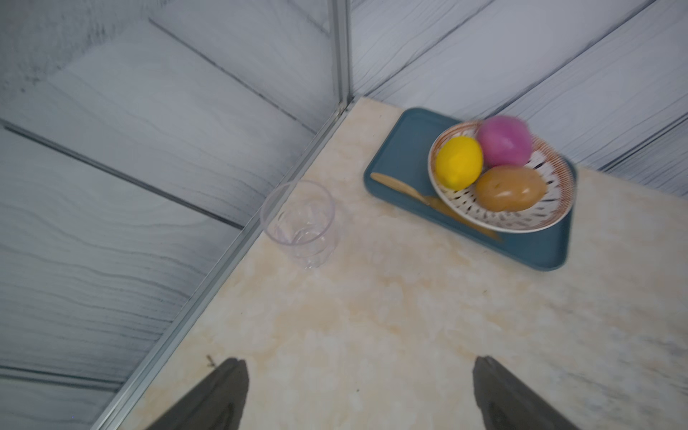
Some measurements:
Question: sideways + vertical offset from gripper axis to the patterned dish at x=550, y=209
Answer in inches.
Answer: The alignment correction needed for the patterned dish at x=550, y=209 in the gripper's own frame is 10.9 inches to the right and 1.6 inches down.

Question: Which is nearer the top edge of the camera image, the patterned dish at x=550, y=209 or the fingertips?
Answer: The patterned dish at x=550, y=209 is closer to the top edge than the fingertips.

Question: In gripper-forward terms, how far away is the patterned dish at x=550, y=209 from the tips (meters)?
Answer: 0.247 meters.

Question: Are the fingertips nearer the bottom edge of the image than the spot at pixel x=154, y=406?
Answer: No.

